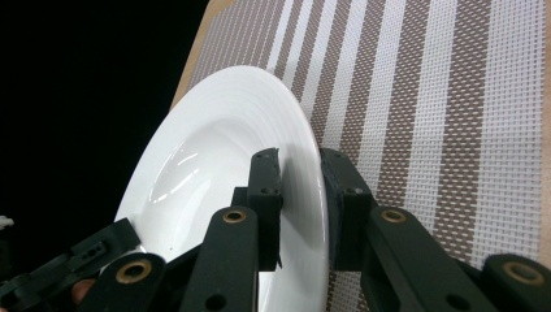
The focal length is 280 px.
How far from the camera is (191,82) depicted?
322 mm

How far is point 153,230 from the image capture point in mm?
211

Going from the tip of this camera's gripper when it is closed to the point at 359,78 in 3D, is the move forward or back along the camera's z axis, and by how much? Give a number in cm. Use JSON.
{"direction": "forward", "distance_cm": 2.9}

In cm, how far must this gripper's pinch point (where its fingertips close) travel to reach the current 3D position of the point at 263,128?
2.4

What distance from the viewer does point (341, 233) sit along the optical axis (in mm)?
74

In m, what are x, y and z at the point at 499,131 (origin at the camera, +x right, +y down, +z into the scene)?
(0.072, -0.008, 0.090)

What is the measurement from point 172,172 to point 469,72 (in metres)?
0.188

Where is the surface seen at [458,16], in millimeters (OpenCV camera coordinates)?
(74, -57, 114)

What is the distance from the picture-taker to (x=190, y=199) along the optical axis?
205 mm

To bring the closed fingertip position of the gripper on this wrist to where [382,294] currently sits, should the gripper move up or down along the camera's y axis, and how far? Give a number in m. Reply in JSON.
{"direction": "down", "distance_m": 0.026}

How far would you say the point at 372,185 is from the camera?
117mm

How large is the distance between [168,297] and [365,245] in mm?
48

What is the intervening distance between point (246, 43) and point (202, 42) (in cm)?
11.7

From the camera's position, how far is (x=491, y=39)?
10.1 cm

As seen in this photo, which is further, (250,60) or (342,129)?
(250,60)

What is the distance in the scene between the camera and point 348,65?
0.491ft

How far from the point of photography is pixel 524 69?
0.091 m

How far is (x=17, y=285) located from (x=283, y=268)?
0.622ft

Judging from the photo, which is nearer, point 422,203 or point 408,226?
point 408,226

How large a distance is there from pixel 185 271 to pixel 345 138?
0.097 metres

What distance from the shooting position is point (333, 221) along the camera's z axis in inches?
3.04

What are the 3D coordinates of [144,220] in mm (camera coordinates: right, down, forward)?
(-99, 49, 215)

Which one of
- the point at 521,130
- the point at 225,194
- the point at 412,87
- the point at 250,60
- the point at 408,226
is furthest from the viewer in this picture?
the point at 250,60

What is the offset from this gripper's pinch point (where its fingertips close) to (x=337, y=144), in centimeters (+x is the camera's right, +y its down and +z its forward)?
(2.1, -1.2, 2.5)

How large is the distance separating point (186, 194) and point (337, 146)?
0.402 ft

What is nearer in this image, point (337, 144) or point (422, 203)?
point (422, 203)

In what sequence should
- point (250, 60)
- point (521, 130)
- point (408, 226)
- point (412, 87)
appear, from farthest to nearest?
point (250, 60)
point (412, 87)
point (521, 130)
point (408, 226)
